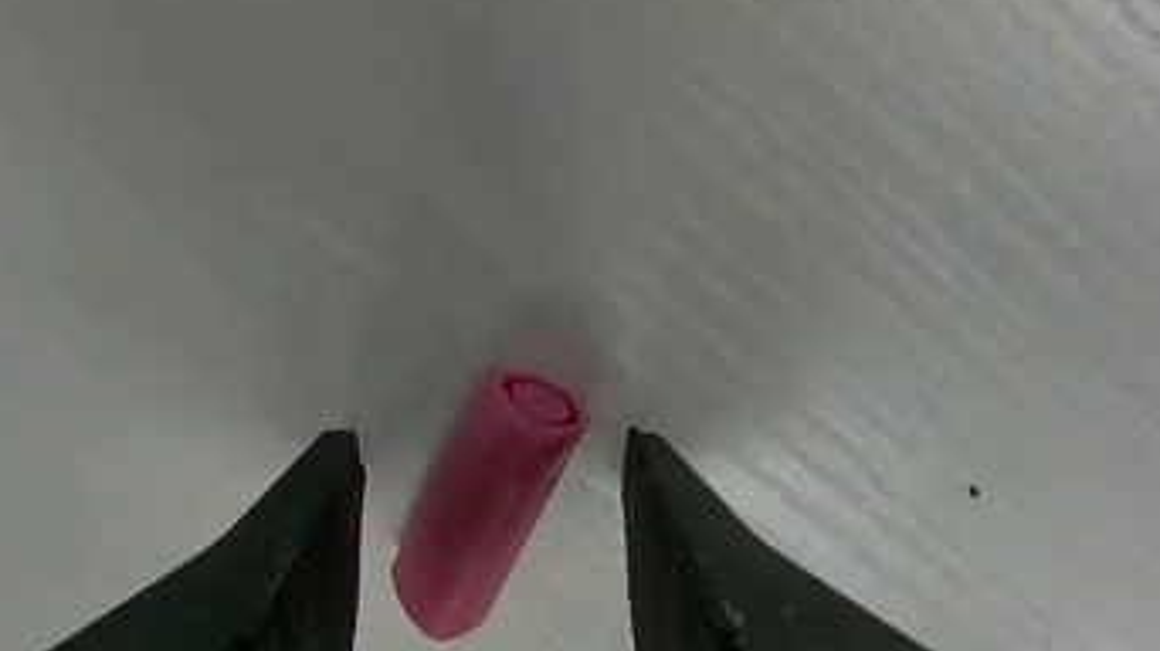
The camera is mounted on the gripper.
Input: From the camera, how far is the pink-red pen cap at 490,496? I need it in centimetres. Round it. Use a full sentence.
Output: From the lens, the pink-red pen cap at 490,496 is about 15 cm away.
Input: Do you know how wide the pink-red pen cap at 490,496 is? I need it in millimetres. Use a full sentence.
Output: A gripper closing on the pink-red pen cap at 490,496 needs an opening of about 13 mm.
